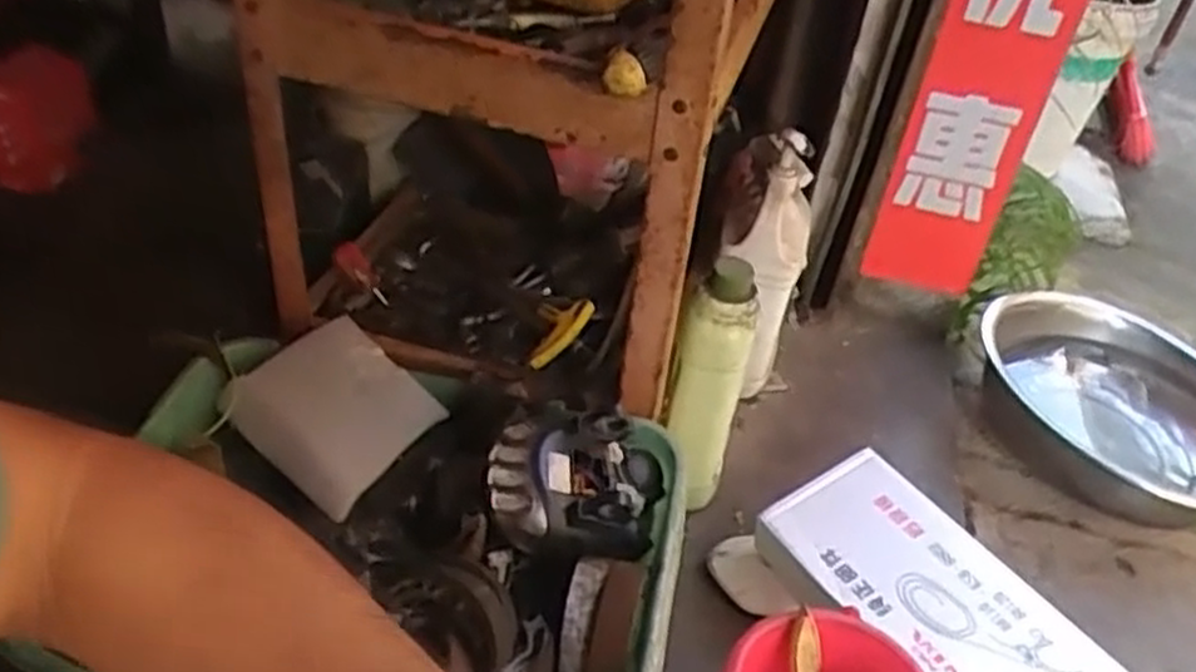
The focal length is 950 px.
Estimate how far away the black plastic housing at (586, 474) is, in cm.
75.6
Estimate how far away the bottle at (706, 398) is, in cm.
88.1
